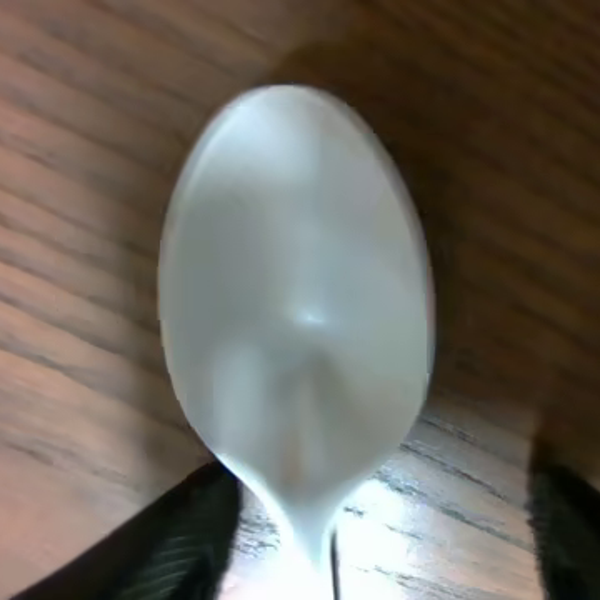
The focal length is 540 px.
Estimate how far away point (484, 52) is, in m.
0.07
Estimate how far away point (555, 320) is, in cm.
8.7
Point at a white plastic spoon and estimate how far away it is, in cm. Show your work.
Position in the image: (297, 289)
Edge pixels: (165, 348), (431, 336)
Apparent size = √((431 − 165)² + (348 − 336)²) = 266 px
Actual size ≈ 4.0 cm
Distance = focal length × actual size / apparent size = 540 × 4.0 / 266 = 8.1 cm
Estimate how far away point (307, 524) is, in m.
0.09
